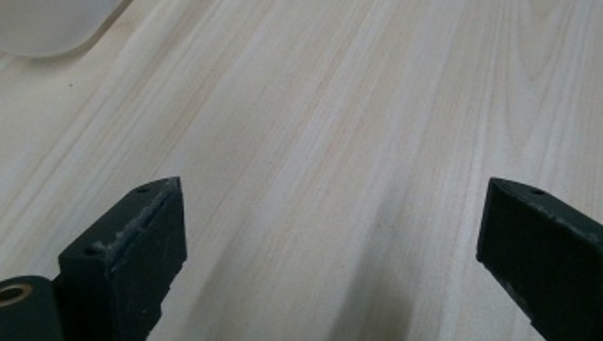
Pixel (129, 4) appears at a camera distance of 16.8cm.
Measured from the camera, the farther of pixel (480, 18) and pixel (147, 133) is pixel (480, 18).
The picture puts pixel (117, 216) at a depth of 7.3cm.
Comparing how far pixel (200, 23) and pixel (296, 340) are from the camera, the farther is pixel (200, 23).
